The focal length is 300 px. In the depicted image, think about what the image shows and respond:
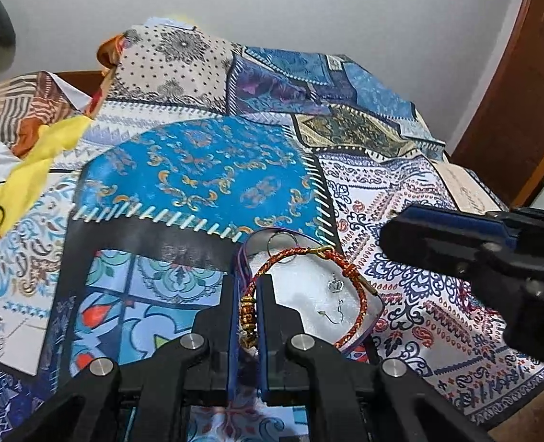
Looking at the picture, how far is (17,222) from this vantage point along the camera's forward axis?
0.552 ft

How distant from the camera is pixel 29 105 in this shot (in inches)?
22.42

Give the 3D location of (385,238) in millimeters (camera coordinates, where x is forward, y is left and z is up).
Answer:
(116, -47, -7)

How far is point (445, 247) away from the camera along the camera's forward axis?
94 millimetres

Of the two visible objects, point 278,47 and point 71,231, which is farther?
point 278,47

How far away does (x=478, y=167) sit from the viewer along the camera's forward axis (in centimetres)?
172.8

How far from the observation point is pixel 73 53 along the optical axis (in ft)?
3.340

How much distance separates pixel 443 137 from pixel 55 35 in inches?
103.96

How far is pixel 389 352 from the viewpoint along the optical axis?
0.163m

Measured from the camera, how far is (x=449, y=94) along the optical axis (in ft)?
5.552

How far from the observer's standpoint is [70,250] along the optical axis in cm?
17.7

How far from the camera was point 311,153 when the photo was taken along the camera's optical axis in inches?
13.49

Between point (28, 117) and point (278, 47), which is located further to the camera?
point (278, 47)

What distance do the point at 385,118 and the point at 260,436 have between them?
2.181 ft

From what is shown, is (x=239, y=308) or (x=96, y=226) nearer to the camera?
(x=239, y=308)

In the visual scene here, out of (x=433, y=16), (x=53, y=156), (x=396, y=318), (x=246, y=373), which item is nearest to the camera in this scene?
(x=246, y=373)

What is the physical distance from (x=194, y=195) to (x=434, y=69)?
196.7 cm

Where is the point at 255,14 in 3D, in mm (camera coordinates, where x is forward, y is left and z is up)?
(1144, 59, 974)

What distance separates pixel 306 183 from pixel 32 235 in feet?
0.811

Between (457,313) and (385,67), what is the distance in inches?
67.15

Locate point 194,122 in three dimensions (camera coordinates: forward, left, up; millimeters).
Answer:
(322, 90, 115)

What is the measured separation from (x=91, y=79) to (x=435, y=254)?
0.909 meters

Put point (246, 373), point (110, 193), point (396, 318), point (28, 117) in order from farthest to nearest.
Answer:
point (28, 117) → point (110, 193) → point (396, 318) → point (246, 373)
